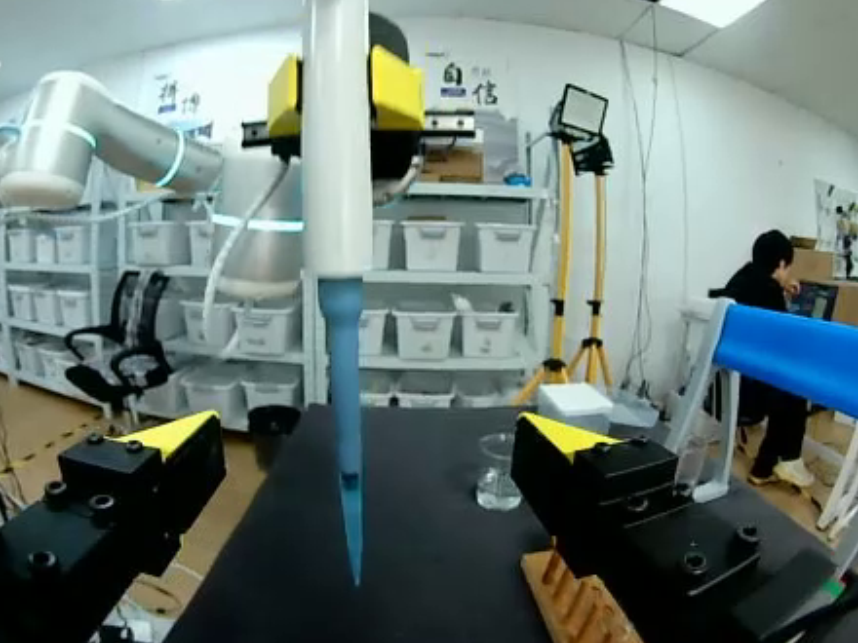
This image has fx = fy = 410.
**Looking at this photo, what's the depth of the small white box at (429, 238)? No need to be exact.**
Around 1.91 metres

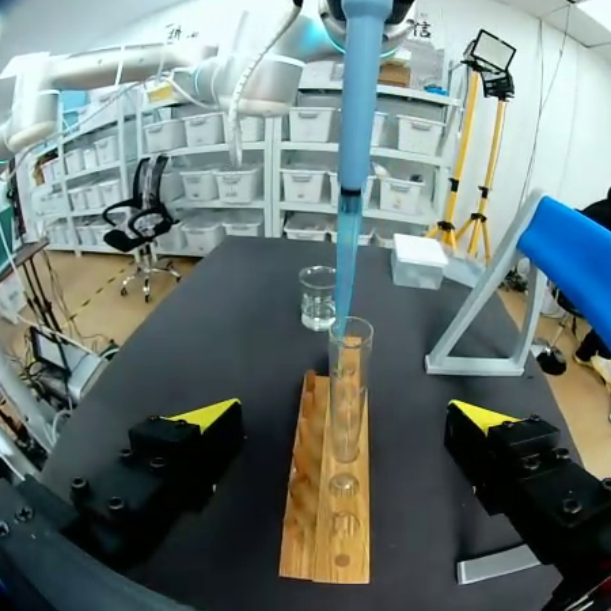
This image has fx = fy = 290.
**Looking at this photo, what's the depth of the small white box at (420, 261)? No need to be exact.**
Around 0.55 metres

